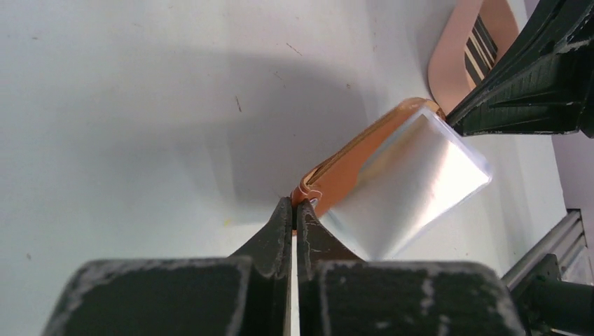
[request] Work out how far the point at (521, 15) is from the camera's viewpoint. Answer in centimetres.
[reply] 54.1 centimetres
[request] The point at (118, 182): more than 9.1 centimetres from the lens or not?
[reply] Yes
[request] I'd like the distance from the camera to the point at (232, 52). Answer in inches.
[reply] 7.6 inches
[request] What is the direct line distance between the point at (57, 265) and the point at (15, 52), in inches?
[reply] 3.8 inches
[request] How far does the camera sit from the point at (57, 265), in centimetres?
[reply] 13.2 centimetres
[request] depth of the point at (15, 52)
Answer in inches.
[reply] 5.2 inches
